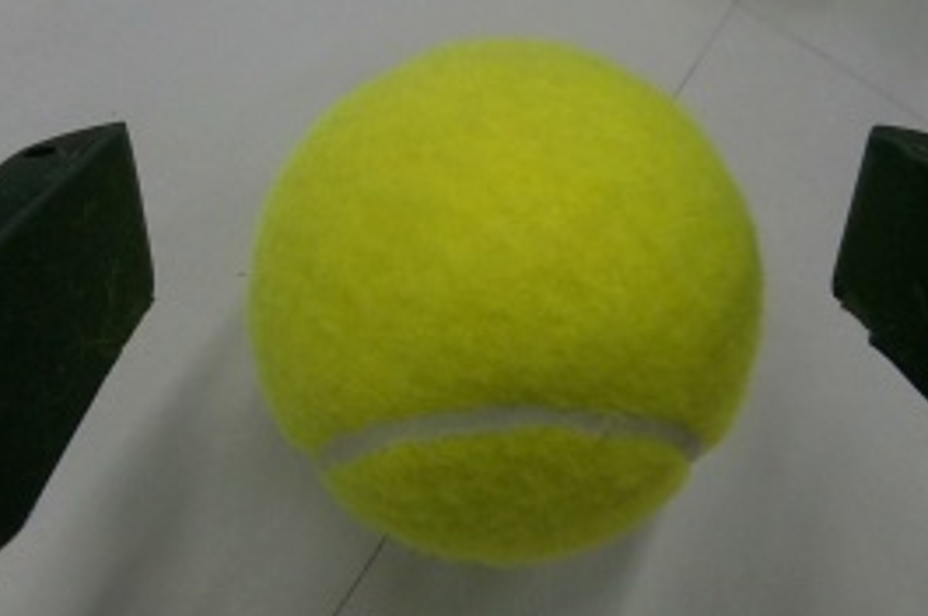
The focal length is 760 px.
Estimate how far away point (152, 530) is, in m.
0.113
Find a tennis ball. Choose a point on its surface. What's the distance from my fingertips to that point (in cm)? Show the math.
Where the fingertips would meet: at (478, 191), depth ≈ 10.8 cm
Tennis ball: at (502, 288), depth ≈ 7.1 cm
Forward = object depth - fingertip depth = 7.1 - 10.8 = -3.7 cm
Right of the fingertips ≈ 0.1 cm
Down from the fingertips ≈ 1.1 cm
Distance = sqrt(forward^2 + right^2 + down^2) = sqrt((-3.7)^2 + 0.1^2 + 1.1^2) = 3.9 cm
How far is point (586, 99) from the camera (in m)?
0.080
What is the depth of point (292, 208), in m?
0.083
